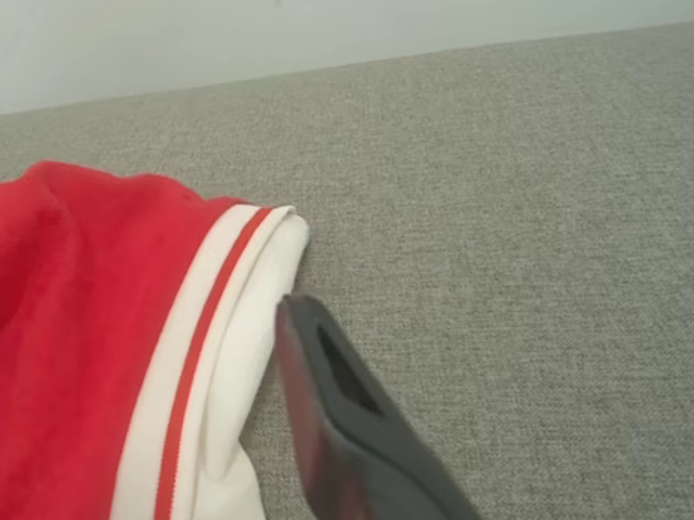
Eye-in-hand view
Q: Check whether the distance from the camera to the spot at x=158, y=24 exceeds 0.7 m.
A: no
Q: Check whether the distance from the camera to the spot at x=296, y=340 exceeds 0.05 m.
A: yes
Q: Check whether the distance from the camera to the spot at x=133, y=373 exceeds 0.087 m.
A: yes
